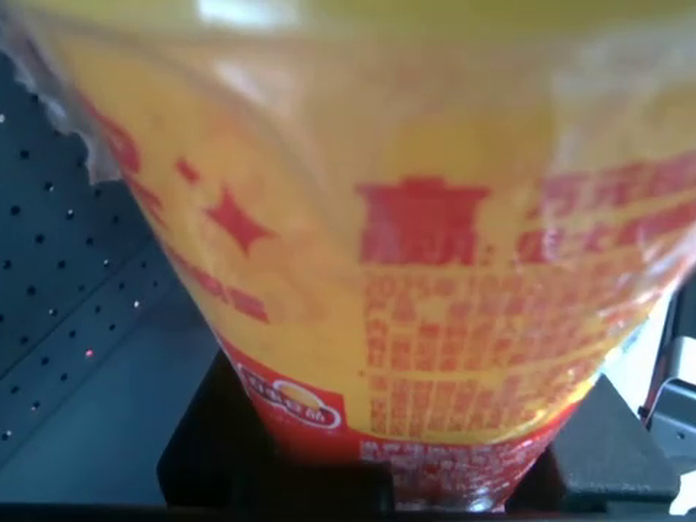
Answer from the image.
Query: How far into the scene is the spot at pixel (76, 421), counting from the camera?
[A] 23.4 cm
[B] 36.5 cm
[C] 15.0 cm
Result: B
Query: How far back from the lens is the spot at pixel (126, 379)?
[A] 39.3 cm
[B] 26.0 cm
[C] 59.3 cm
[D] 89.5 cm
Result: A
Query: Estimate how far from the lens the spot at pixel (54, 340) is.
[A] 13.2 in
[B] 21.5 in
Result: A
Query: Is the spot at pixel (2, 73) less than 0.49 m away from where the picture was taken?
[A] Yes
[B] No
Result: A
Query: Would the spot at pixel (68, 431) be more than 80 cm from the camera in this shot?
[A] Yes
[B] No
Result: B
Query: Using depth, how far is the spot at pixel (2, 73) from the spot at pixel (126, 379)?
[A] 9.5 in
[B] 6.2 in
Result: A
